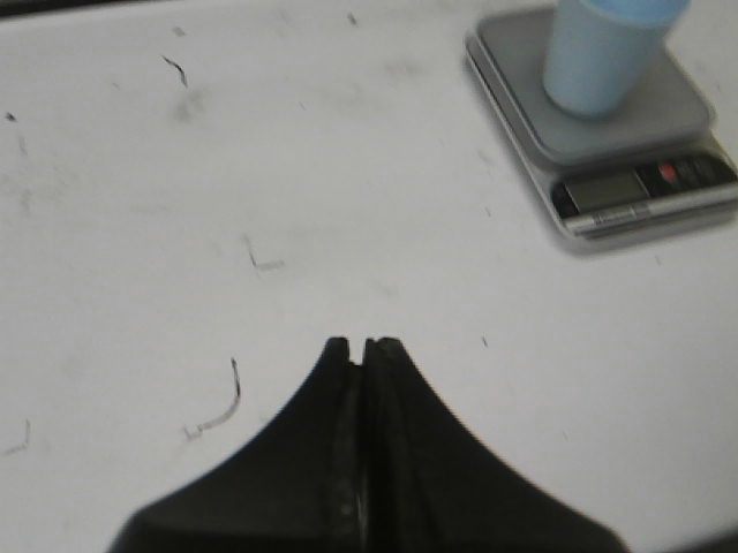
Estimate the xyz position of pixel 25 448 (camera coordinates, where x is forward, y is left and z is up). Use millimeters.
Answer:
(301, 182, -105)

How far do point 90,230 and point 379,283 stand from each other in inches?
7.63

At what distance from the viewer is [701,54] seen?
1.642ft

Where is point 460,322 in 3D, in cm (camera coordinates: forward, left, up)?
(35.4, -5.7, -4.5)

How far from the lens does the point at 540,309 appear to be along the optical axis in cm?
36.1

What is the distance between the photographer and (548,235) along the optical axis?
1.285 feet

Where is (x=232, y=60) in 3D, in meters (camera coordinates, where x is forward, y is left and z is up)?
(0.466, 0.113, 0.156)

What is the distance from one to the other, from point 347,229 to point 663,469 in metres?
0.23

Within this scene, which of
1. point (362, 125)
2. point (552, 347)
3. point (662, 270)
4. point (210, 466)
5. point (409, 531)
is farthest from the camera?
point (362, 125)

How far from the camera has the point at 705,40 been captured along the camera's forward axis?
20.12 inches

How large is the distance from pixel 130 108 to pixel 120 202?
0.286ft

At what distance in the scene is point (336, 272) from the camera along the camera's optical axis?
14.52 inches

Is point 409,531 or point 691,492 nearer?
point 409,531

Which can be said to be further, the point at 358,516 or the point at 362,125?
the point at 362,125

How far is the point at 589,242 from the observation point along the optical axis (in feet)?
1.22

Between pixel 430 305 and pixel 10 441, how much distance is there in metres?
0.24

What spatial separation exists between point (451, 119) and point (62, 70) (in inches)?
12.09

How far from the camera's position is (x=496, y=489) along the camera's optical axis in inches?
2.66

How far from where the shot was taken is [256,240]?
0.38 metres

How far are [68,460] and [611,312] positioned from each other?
326mm

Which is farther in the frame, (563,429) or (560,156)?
(560,156)

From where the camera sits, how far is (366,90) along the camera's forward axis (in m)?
0.46

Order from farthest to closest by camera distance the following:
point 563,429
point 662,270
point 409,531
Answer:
point 662,270 → point 563,429 → point 409,531
